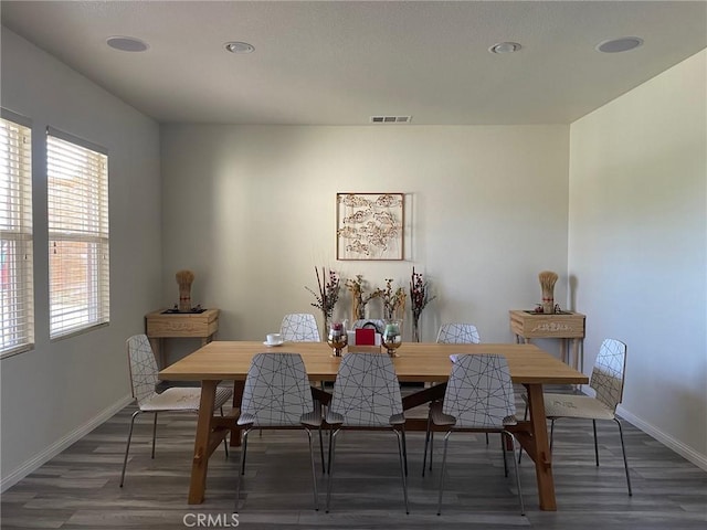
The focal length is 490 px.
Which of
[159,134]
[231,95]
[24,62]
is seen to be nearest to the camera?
[24,62]

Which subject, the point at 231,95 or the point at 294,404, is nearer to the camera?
the point at 294,404

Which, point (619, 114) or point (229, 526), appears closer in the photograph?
point (229, 526)

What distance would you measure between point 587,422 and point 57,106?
462cm

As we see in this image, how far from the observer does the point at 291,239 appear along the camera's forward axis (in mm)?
5152

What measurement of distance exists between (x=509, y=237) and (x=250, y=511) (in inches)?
146

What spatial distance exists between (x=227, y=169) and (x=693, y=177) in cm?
406

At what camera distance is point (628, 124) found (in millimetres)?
4027

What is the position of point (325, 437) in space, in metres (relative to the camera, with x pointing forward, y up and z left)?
(3.66, -1.30, 0.21)

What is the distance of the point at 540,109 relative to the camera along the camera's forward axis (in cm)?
452

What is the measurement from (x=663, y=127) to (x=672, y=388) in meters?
1.87

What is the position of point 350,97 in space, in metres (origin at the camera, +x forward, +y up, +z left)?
(4.10, 1.41, 0.02)

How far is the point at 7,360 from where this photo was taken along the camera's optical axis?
9.18ft

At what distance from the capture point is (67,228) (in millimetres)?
3490

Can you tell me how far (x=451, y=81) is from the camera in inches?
146

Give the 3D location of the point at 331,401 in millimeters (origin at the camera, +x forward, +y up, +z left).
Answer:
(2611, -730, 115)

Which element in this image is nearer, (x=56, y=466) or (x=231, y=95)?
(x=56, y=466)

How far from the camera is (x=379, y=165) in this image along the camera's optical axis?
512 centimetres

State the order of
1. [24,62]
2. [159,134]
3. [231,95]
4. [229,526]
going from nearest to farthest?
[229,526] → [24,62] → [231,95] → [159,134]

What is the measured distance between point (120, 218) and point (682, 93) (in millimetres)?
4423

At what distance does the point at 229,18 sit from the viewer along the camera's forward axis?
267 centimetres

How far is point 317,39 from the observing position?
293cm

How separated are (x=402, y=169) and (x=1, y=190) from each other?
3.48 m
